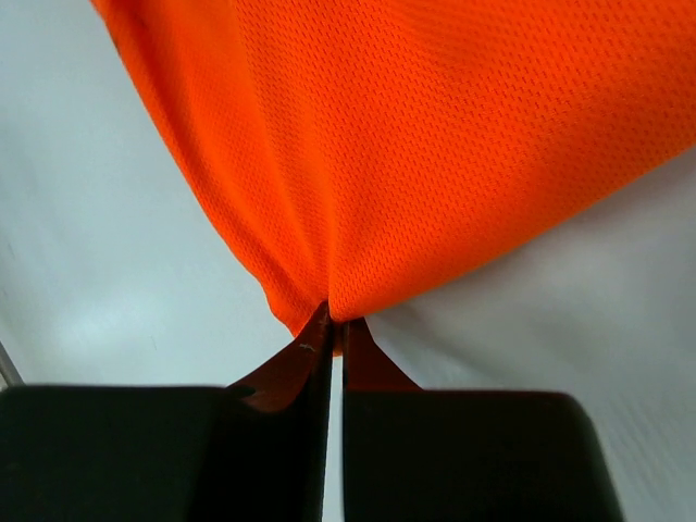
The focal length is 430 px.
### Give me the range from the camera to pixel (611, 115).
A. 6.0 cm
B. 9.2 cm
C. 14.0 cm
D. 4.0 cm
B.

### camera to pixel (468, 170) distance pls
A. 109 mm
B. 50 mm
A.

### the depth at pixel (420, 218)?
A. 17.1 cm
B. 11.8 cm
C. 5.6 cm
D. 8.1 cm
B.

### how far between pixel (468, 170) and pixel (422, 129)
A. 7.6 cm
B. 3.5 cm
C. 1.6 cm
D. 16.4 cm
C.

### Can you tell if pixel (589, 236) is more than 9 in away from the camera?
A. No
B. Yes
A.

